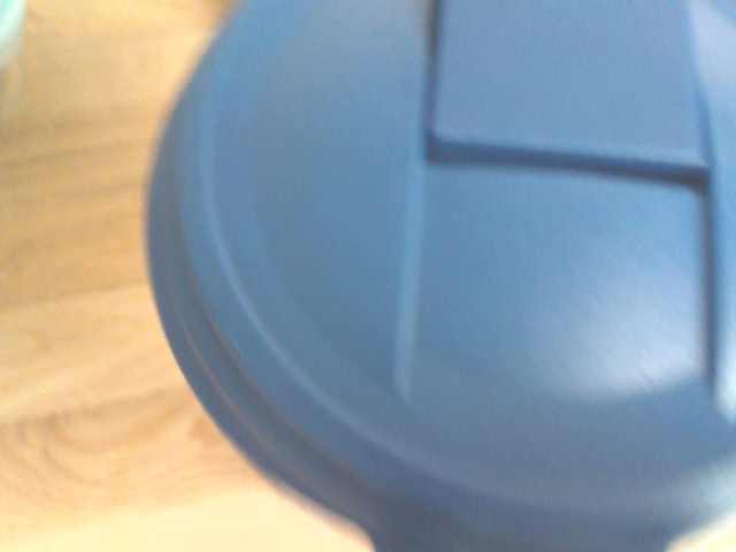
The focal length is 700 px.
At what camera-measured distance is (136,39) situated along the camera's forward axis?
1.247 ft

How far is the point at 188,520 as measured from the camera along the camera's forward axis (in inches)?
11.89

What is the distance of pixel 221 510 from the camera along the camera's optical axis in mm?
306

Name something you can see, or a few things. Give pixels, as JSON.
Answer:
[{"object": "blue lid", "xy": [460, 289]}]

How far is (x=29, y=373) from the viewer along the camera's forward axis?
0.313 meters

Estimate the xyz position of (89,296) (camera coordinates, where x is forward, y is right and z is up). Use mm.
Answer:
(329, -131, -13)

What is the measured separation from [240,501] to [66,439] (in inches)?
3.16

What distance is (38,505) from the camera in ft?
0.968

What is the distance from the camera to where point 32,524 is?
0.292m

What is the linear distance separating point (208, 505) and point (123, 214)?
0.477 ft

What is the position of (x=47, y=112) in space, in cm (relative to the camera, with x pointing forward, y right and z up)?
(35.8, -16.3, 8.0)

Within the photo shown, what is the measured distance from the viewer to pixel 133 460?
12.08 inches

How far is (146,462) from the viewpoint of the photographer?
307 millimetres

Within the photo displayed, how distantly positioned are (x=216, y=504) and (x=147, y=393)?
0.192 feet

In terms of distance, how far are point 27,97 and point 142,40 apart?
0.218ft
